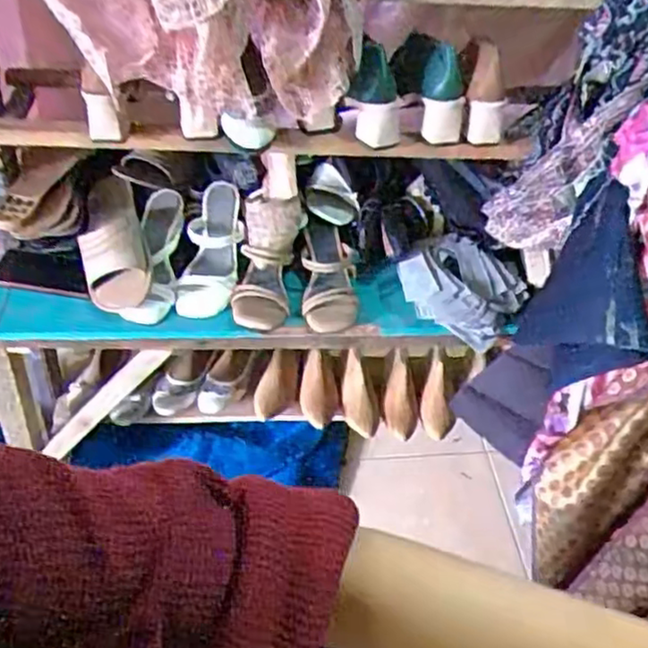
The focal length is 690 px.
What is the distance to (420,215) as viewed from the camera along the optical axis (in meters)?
1.108

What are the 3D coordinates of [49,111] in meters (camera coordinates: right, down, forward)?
(-0.425, -0.329, 1.063)

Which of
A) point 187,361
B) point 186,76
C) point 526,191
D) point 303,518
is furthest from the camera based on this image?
point 187,361

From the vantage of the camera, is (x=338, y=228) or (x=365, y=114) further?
(x=338, y=228)

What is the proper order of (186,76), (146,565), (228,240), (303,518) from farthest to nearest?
(228,240) > (186,76) > (303,518) > (146,565)

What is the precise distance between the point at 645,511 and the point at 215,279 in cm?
64.4

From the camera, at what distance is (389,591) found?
0.322m

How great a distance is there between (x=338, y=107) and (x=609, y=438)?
1.784 feet

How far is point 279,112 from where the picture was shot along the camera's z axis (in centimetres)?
93.0

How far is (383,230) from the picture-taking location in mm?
1054

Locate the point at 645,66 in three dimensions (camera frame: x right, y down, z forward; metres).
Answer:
(0.366, -0.293, 0.781)

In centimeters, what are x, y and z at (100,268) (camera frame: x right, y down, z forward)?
(-33.0, -8.3, 101.6)

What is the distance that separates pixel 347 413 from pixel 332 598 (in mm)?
1024

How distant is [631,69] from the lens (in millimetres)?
785

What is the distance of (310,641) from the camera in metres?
0.322

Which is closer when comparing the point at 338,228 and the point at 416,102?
the point at 416,102

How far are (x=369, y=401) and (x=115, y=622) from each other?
42.27 inches

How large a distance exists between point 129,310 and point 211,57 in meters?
0.410

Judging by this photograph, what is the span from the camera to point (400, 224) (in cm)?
112.0

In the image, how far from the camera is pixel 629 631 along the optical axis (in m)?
0.290

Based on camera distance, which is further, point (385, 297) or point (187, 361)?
point (187, 361)

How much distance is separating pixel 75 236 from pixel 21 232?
0.072 m

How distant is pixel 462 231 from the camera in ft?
3.541
